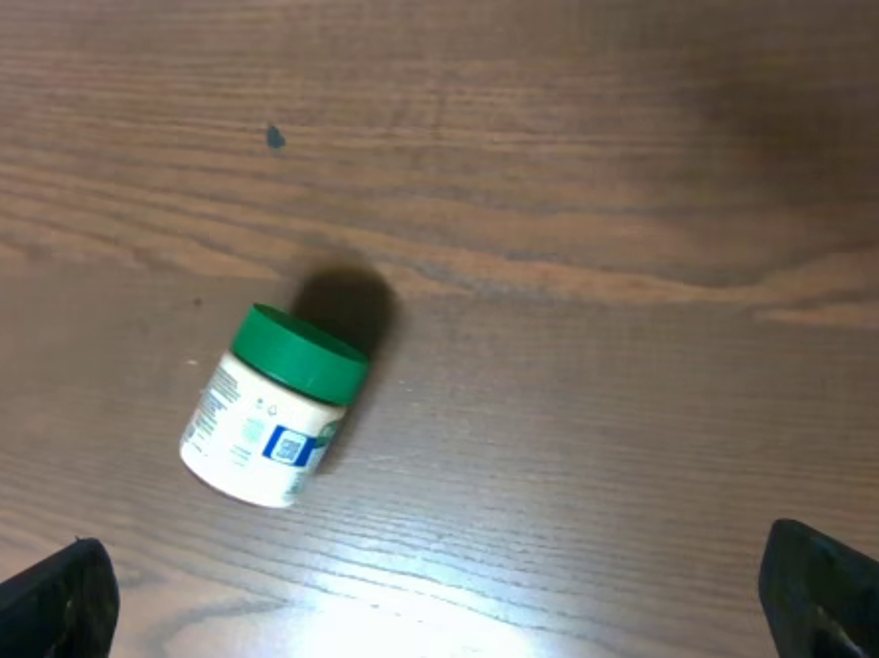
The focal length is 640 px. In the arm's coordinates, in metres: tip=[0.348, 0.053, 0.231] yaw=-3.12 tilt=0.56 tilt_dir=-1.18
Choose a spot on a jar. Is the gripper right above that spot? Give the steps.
Jar: pixel (287, 378)
Spot straight below the gripper: (529, 462)
Gap right in the image ≈ -0.106 m
Gap up in the image ≈ 0.040 m
Image right, in the arm's axes = (cos(yaw), sin(yaw)) = (cos(-3.12), sin(-3.12)) = (-1.000, -0.022)
Image up, in the arm's axes = (-sin(yaw), cos(yaw)) = (0.022, -1.000)
Move = gap right · image right + gap up · image up = -0.106 · (-1.000, -0.022) + 0.040 · (0.022, -1.000) = (0.107, -0.038) m
Goal = tip + move = (0.348, 0.053) + (0.107, -0.038) = (0.455, 0.015) m
Length of the move = √(0.107² + (-0.038)²) = 0.114 m
Lined up (within 0.02 m)? 0.114 ≥ 0.02, so no
